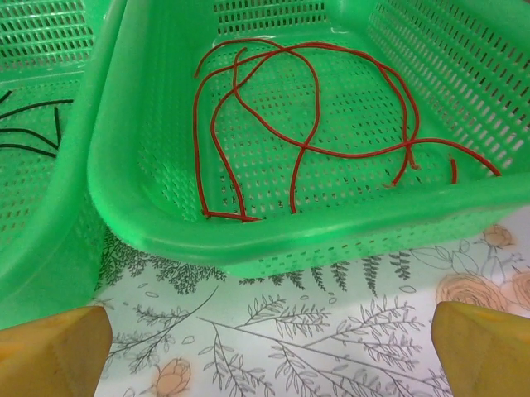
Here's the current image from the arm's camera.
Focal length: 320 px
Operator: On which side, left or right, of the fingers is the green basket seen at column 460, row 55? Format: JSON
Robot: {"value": "right"}
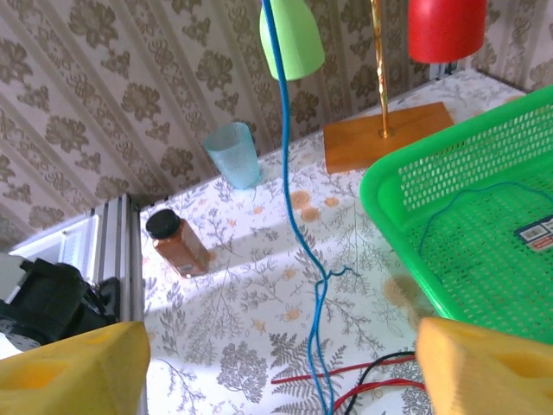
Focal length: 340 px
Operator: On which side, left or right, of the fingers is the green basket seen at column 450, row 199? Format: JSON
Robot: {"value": "right"}
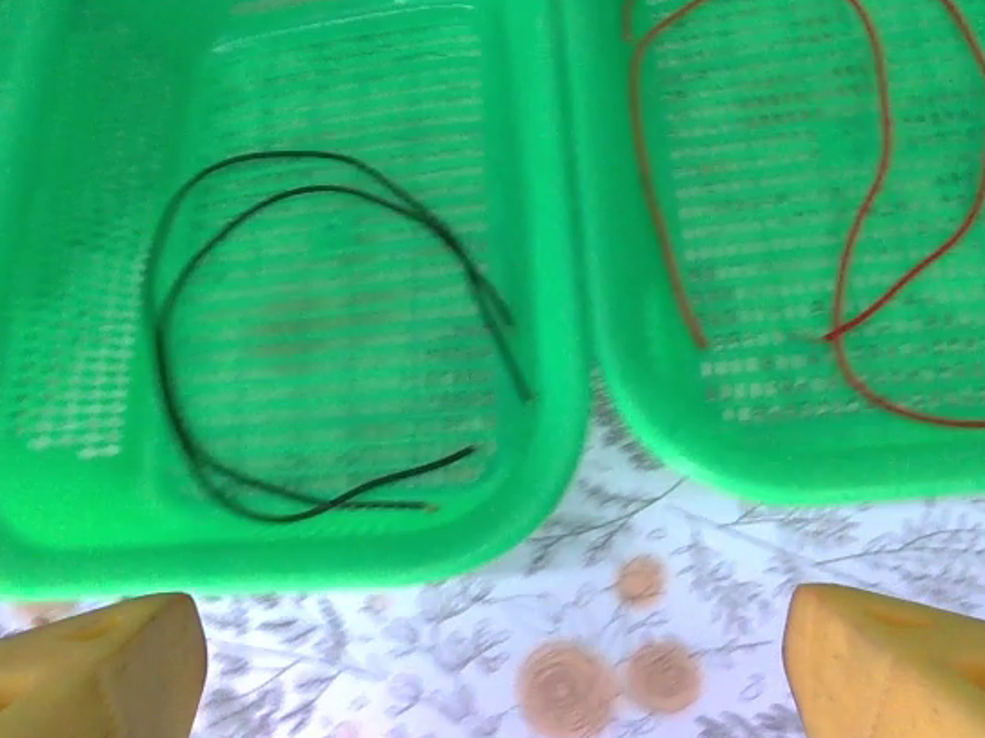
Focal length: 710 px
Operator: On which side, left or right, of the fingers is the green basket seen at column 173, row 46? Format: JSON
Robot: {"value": "left"}
